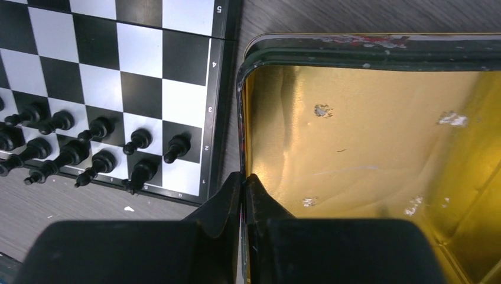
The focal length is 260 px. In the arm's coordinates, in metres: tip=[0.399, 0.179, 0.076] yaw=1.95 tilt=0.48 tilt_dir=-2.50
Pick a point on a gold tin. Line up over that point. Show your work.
Gold tin: pixel (366, 136)
Spot straight below the gripper: (248, 155)
Gap right in the picture ≈ 0.077 m
Gap up in the picture ≈ 0.016 m
Picture right, in the arm's axes = (cos(yaw), sin(yaw)) = (cos(1.95), sin(1.95)) = (-0.370, 0.929)
Picture up, in the arm's axes = (-sin(yaw), cos(yaw)) = (-0.929, -0.370)
Move = gap right × picture right + gap up × picture up = 0.077 × (-0.370, 0.929) + 0.016 × (-0.929, -0.370) = (-0.043, 0.066) m
Goal = tip + move = (0.399, 0.179) + (-0.043, 0.066) = (0.356, 0.245) m
Distance to move = √((-0.043)² + 0.066²) = 0.079 m
Lined up before moving (within 0.02 m)? 0.079 ≥ 0.02, so no
